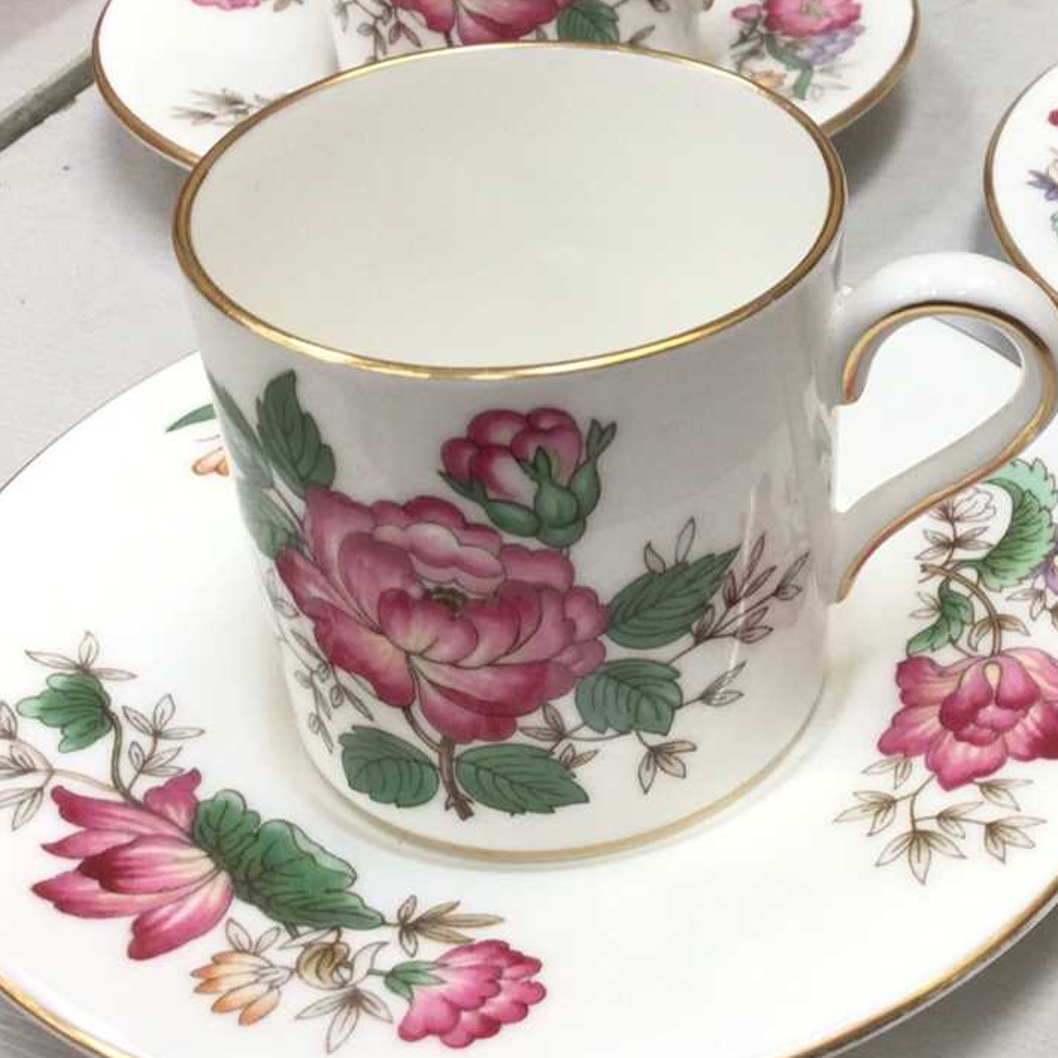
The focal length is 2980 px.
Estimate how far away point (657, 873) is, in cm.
26.2
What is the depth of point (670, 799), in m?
0.266
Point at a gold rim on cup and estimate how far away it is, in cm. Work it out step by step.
Pixel: (503, 372)
Endpoints: (175, 257), (846, 203)
Span in the image = √((846 - 175)² + (257 - 203)²) = 673 px
Real span ≈ 5.7 cm
Distance from the camera = focal length · real span / span in the image = 2980 · 5.7 / 673 = 25.2 cm
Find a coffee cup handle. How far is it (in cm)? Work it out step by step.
Pixel: (978, 440)
Endpoints: (839, 597), (996, 261)
Span in the image = √((996 - 839)² + (597 - 261)²) = 371 px
Real span ≈ 3.3 cm
Distance from the camera = focal length · real span / span in the image = 2980 · 3.3 / 371 = 26.5 cm
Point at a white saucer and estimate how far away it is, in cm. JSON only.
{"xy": [557, 942], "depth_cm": 25.4}
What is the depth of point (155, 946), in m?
0.249
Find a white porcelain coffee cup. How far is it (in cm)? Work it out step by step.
Pixel: (557, 427)
Endpoints: (511, 45), (605, 843)
Span in the image = √((605 - 511)² + (843 - 45)²) = 804 px
Real span ≈ 7.1 cm
Distance from the camera = focal length · real span / span in the image = 2980 · 7.1 / 804 = 26.3 cm
